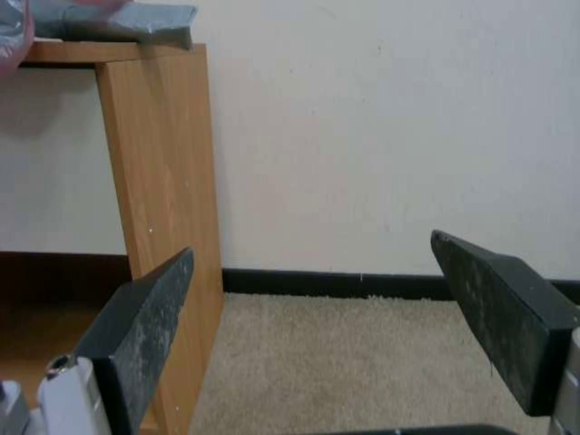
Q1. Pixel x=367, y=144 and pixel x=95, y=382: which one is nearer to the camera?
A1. pixel x=95, y=382

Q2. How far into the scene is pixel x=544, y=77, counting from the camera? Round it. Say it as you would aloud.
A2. sixty-one centimetres

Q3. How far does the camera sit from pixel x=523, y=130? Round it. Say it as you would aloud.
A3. sixty-four centimetres

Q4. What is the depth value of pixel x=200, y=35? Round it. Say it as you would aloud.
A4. fifty-eight centimetres

